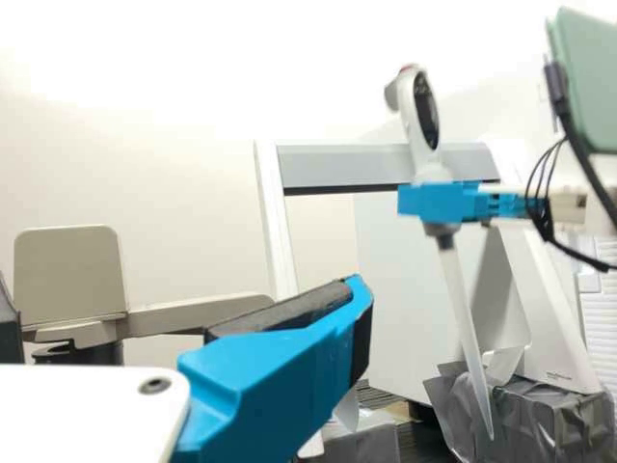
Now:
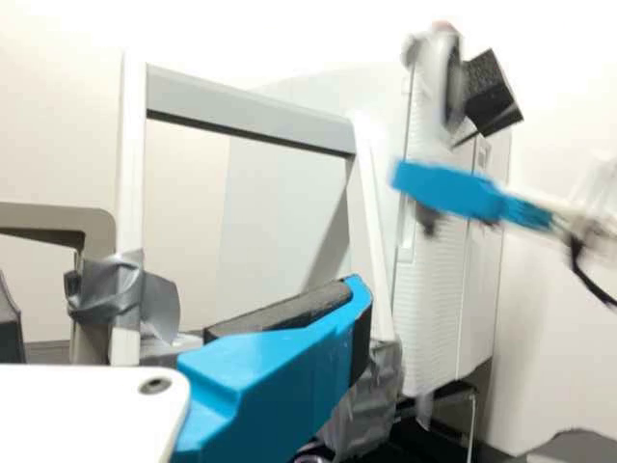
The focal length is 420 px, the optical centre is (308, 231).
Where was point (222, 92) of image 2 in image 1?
[347, 152]
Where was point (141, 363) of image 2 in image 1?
[323, 447]
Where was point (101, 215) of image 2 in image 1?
[262, 301]
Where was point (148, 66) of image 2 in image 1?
[277, 146]
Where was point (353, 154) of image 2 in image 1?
[498, 180]
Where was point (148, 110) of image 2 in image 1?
[284, 188]
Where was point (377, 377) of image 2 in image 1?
[588, 439]
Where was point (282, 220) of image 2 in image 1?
[424, 262]
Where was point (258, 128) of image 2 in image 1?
[389, 179]
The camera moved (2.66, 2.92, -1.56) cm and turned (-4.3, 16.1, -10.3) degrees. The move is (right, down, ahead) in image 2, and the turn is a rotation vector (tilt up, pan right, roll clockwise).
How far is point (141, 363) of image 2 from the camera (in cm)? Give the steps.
Match in image 1: (323, 447)
Lens distortion: small
With the camera's turn undone = (323, 447) rotated by (4.3, -16.1, 10.3) degrees = (168, 405)
Shift in y = 405 − 363 = 42 px
Pixels from centre = 405 − 231 = 174 px
Depth = (focal length × move down − pixels from centre × move ahead) ÷ shift = (420 × 2.92 − 174 × (-1.56)) ÷ 42 = (1226.4 − (-271.44)) ÷ 42 = 1497.84 ÷ 42 = 35.7 cm
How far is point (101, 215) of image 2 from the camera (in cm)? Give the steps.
Match in image 1: (262, 301)
Lens distortion: small
With the camera's turn undone = (262, 301) rotated by (4.3, -16.1, 10.3) degrees = (127, 252)
Shift in y = 252 − 215 = 37 px
Pixels from centre = 252 − 231 = 21 px
Depth = (focal length × move down − pixels from centre × move ahead) ÷ shift = (420 × 2.92 − 21 × (-1.56)) ÷ 37 = (1226.4 − (-32.76)) ÷ 37 = 1259.16 ÷ 37 = 34.0 cm
